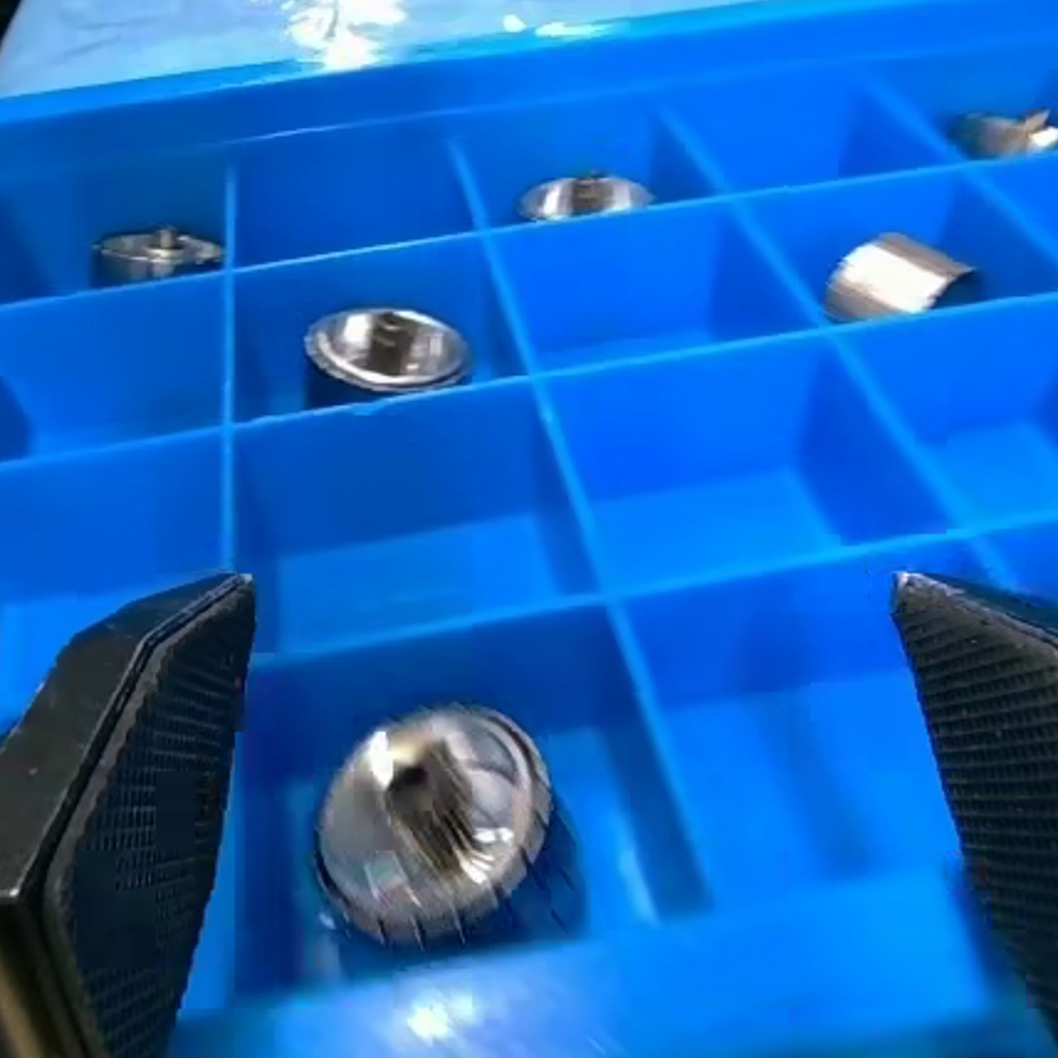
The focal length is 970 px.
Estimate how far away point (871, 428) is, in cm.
16.3
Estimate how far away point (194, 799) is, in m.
0.083
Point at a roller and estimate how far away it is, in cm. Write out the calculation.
Position in the image: (428, 819)
Endpoints: (319, 874), (544, 771)
Size in pixels = sqrt((544 - 319)^2 + (874 - 771)^2) = 247 px
Real size: about 3.3 cm
Depth = focal length * real size / size in pixels = 970 * 3.3 / 247 = 13.0 cm
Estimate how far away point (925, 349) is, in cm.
17.7
